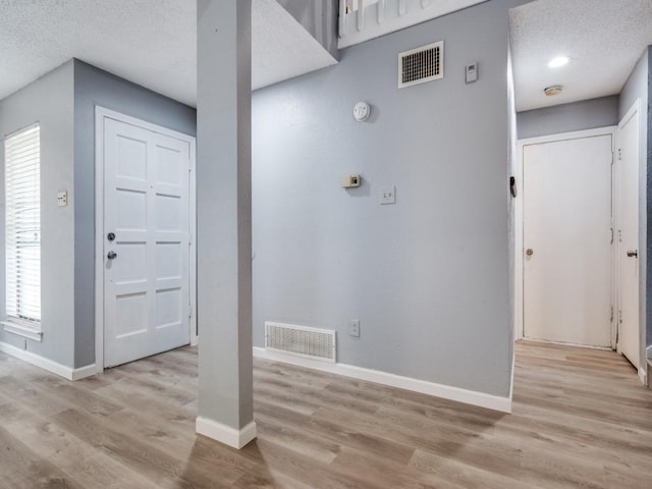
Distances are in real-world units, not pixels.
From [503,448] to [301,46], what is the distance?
2.83m

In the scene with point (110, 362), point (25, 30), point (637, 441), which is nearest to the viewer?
point (637, 441)

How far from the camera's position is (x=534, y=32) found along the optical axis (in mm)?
2279

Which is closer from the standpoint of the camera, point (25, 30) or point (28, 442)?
point (28, 442)

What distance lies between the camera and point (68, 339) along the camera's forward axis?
2.67 metres

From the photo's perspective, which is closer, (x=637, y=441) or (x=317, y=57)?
(x=637, y=441)

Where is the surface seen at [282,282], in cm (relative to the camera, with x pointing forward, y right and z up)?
(299, -38, -34)

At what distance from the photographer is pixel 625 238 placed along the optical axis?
10.1ft

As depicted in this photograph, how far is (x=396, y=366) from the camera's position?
96.7 inches

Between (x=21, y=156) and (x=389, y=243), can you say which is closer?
(x=389, y=243)

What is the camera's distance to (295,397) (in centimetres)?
228

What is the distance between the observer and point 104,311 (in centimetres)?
282

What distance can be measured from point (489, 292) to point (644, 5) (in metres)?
1.99

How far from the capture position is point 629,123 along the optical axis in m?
2.96

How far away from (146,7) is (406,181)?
2.00 meters

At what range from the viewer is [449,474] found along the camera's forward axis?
5.01 feet

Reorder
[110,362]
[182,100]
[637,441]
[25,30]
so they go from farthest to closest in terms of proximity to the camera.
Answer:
[182,100], [110,362], [25,30], [637,441]

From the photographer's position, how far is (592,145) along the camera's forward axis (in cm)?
344

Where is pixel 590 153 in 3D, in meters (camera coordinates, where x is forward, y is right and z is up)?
(3.45, 2.70, 0.93)

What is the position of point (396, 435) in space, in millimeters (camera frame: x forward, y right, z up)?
(1827, 383, -1032)

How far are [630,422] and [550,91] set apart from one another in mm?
2792

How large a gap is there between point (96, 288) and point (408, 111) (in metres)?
2.81

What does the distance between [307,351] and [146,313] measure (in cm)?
156
